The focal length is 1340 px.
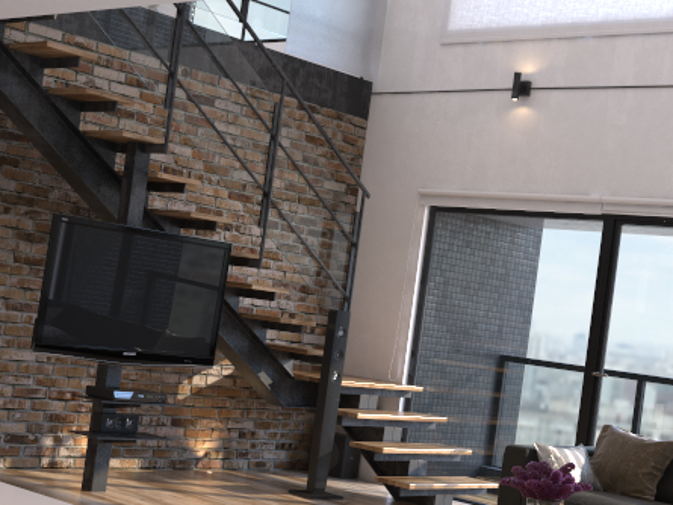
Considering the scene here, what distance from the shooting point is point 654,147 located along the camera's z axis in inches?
329

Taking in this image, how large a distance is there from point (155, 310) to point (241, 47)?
2343 mm

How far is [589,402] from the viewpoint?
8503 millimetres

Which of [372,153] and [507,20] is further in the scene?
[372,153]

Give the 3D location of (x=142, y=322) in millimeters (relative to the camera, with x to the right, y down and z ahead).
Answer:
(-1084, 402, 7766)

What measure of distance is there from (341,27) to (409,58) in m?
0.55

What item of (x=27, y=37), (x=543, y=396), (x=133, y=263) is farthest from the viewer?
(x=543, y=396)

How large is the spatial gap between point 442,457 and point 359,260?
1.80 m

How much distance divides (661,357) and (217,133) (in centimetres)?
303

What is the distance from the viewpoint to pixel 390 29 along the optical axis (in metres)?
10.2

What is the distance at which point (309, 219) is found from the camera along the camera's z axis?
8566mm

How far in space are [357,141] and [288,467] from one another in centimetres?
248

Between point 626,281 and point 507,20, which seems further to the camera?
point 507,20

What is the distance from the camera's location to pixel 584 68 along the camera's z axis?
28.9 feet

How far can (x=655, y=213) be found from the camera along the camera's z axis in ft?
27.1

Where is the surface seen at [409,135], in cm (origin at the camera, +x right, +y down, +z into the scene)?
(54, -86, 989)

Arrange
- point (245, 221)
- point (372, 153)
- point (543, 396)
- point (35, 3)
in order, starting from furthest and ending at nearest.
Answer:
point (372, 153)
point (245, 221)
point (543, 396)
point (35, 3)

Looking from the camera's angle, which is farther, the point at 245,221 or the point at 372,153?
the point at 372,153

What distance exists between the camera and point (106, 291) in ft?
24.9

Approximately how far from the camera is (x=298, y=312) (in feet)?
32.3

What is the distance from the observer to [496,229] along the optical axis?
365 inches

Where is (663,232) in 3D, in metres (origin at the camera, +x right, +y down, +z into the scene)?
(2.06, -0.13, 8.31)

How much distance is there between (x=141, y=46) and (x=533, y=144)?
2809 millimetres
